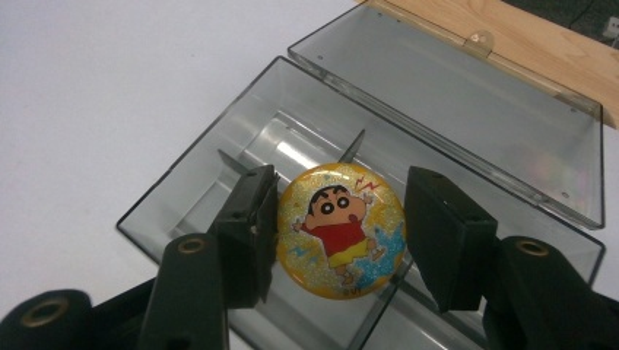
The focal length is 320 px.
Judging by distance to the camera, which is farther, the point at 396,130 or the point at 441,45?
the point at 441,45

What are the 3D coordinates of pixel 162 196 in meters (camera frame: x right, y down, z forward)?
(-0.074, 0.011, 0.159)

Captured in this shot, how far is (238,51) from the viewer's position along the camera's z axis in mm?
237

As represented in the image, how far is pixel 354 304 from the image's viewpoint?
0.170 metres

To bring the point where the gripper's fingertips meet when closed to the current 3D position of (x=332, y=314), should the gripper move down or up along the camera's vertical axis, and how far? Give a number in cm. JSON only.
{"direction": "down", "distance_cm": 6.8}

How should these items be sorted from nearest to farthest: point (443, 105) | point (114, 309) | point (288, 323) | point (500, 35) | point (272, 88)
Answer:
1. point (114, 309)
2. point (288, 323)
3. point (272, 88)
4. point (443, 105)
5. point (500, 35)

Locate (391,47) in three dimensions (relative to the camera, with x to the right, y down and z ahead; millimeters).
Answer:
(62, -95, 236)

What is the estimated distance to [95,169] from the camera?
202mm

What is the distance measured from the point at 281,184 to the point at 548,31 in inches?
10.26

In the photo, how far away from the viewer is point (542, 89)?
0.222 metres

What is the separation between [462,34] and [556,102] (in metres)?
0.084

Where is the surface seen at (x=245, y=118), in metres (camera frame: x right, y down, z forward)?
(-0.036, -0.032, 0.183)

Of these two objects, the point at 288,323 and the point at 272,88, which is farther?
the point at 272,88

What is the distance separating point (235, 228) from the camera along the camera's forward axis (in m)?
0.068

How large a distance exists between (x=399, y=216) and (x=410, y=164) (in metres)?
0.105

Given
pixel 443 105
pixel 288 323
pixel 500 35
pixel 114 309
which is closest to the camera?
pixel 114 309

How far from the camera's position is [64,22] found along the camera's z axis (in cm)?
25.0

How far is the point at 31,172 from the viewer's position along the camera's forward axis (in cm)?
20.2

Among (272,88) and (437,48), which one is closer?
(272,88)

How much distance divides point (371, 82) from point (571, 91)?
5.55 inches

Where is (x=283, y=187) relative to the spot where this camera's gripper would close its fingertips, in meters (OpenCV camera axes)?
(-0.024, 0.001, 0.077)

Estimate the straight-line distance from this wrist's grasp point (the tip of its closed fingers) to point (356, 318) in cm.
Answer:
9.0

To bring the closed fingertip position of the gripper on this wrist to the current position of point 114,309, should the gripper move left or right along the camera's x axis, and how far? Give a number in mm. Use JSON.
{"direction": "left", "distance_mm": 47}

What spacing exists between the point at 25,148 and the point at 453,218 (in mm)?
261

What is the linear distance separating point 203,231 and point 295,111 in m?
0.095

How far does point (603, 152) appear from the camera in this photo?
0.202 metres

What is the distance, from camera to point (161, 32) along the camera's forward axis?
245 millimetres
